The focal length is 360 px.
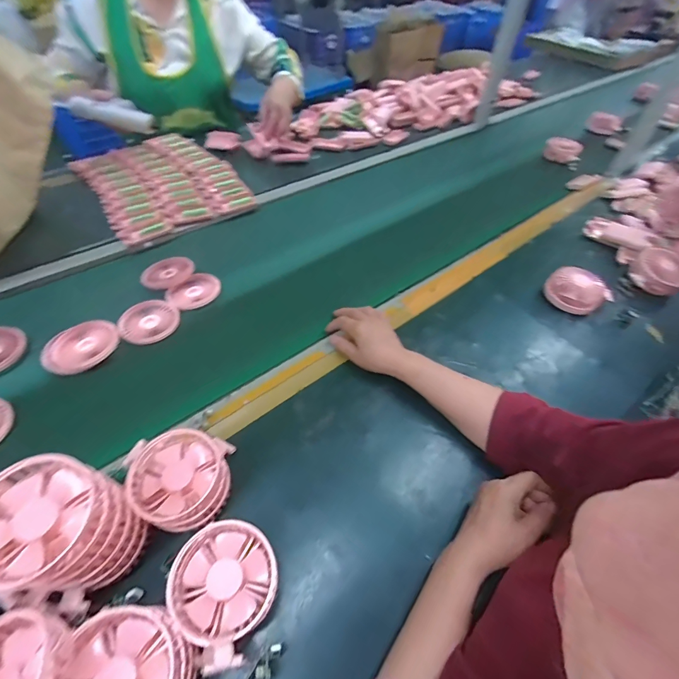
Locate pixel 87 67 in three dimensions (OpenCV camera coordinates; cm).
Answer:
(-66.7, -71.9, 94.9)

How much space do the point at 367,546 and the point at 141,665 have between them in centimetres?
22.9

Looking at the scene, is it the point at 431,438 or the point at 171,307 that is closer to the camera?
the point at 431,438

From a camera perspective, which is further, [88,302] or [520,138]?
[520,138]

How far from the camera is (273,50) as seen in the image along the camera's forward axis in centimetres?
105.6

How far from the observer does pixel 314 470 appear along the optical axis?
452 mm

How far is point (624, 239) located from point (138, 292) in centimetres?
97.1

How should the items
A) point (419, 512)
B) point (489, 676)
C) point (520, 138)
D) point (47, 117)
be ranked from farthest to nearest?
point (520, 138)
point (47, 117)
point (419, 512)
point (489, 676)

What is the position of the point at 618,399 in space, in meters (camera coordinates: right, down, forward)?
(0.422, 0.091, 0.543)

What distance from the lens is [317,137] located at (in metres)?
1.038

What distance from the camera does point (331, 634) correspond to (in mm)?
364

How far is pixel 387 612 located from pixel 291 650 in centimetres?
10.3

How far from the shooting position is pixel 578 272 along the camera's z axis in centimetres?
64.0

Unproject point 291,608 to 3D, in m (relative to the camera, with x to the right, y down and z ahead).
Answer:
(-0.050, 0.279, 0.372)

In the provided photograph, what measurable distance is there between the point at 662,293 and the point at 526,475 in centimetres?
52.5

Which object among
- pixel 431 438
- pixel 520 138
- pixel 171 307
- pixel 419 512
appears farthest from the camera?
pixel 520 138

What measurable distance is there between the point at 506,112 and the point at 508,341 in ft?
3.663

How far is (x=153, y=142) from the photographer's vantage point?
0.993 meters

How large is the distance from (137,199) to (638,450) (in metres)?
0.949

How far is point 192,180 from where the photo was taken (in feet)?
2.833

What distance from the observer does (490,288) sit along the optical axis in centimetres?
65.5

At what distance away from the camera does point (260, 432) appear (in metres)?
0.467

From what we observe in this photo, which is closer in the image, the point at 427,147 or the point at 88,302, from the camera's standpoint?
the point at 88,302
